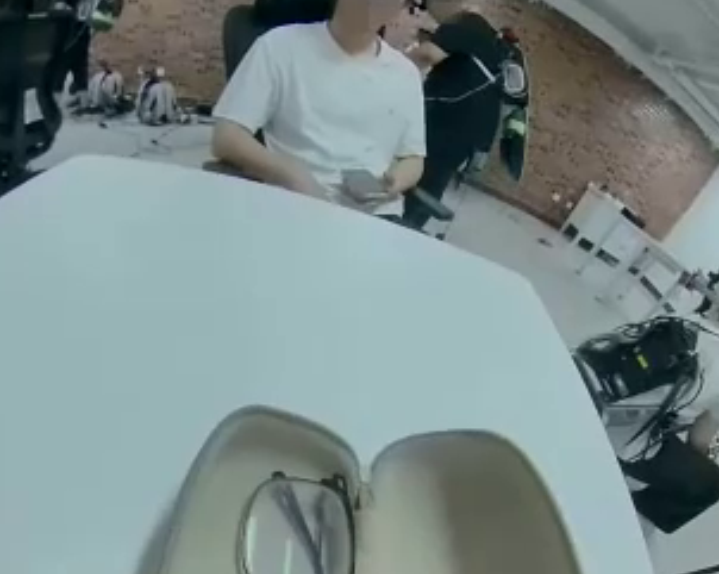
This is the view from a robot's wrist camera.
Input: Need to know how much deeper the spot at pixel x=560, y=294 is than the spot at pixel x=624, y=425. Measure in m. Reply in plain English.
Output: The extra depth of the spot at pixel x=560, y=294 over the spot at pixel x=624, y=425 is 2.053 meters.
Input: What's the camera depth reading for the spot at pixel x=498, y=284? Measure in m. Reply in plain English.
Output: From the lens, the spot at pixel x=498, y=284 is about 0.438 meters away.
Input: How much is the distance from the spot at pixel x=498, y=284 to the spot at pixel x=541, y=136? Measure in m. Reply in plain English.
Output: Measured in 3D, the distance from the spot at pixel x=498, y=284 to the spot at pixel x=541, y=136 is 4.880 meters.
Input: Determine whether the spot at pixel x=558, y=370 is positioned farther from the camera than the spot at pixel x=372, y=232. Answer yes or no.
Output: No.
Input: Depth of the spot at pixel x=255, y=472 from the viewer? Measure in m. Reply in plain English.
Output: The distance from the camera to the spot at pixel x=255, y=472 comes out to 0.132 meters.
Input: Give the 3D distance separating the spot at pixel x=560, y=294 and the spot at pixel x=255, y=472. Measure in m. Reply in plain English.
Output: The real-world distance between the spot at pixel x=560, y=294 and the spot at pixel x=255, y=472 is approximately 3.435 meters.
